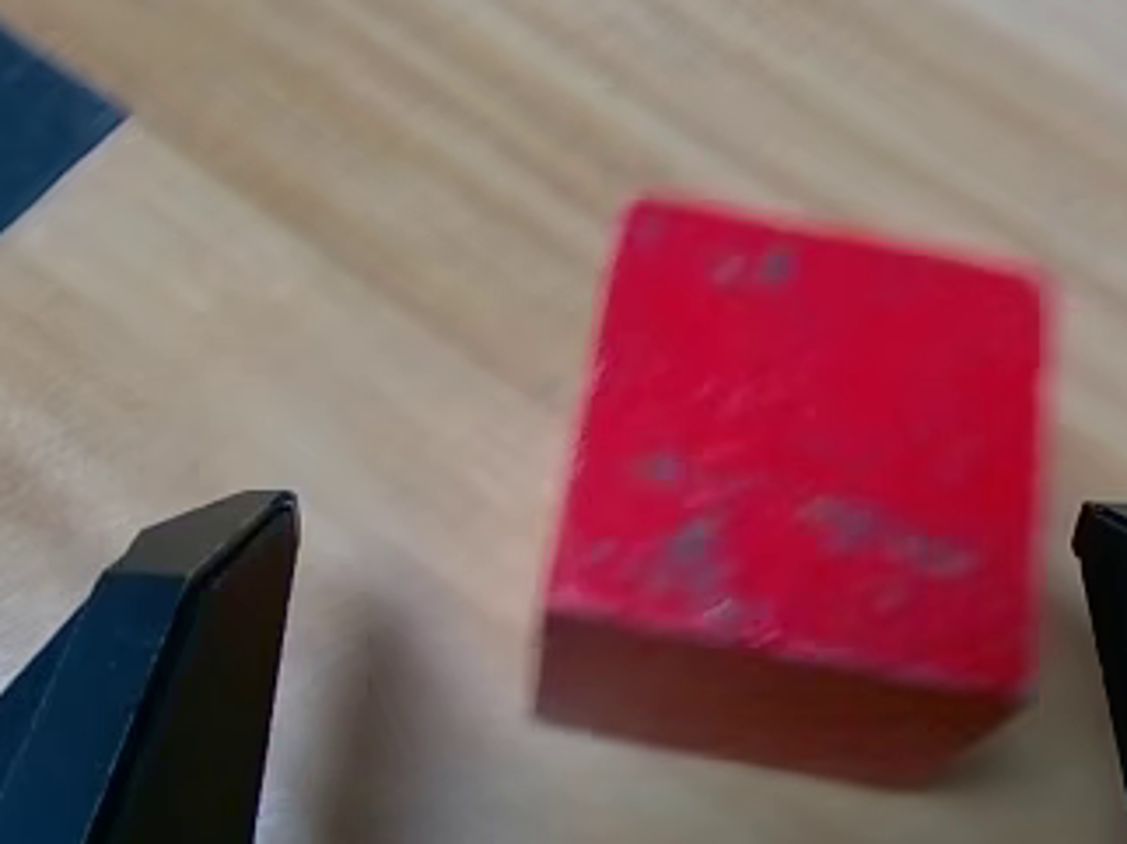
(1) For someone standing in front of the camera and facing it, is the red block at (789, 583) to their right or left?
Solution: left
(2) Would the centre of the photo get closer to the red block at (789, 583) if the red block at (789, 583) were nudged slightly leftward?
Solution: yes
